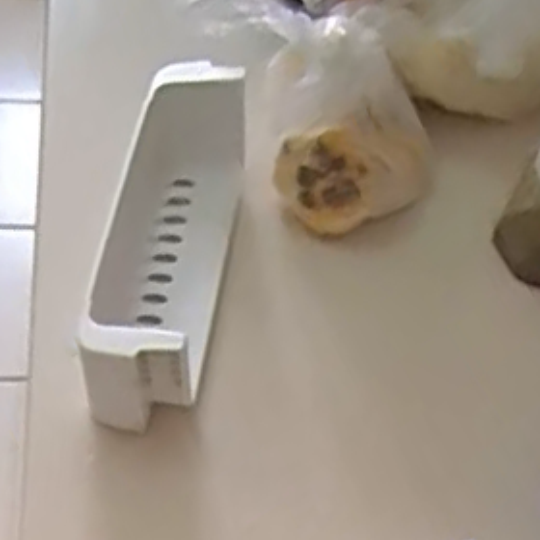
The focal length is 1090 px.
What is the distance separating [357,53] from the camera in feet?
2.531

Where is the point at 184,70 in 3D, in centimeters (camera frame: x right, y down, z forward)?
(-6.5, -14.8, 83.1)

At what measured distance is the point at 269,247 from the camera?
0.832m

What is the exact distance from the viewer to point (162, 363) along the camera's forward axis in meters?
0.672

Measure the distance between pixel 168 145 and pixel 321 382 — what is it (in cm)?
21.6

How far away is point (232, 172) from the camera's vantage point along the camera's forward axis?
2.874 feet

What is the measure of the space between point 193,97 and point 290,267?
148 mm

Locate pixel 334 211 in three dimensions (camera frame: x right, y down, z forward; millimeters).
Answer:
(48, -43, 838)

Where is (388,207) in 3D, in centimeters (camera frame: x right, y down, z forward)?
(9.0, -4.7, 86.1)

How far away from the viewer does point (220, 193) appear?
0.849m

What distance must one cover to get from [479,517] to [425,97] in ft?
1.108

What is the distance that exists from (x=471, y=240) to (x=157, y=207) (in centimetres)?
24.6

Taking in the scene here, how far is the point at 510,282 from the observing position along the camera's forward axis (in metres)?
0.852

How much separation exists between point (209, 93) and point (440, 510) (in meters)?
0.353

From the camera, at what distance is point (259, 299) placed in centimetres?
80.3

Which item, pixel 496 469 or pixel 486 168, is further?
pixel 486 168

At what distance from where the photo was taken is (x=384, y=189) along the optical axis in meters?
0.850

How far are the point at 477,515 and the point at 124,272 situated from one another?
0.305 metres

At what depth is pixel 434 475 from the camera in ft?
2.511

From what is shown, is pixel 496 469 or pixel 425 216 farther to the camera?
pixel 425 216

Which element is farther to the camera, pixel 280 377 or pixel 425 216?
pixel 425 216
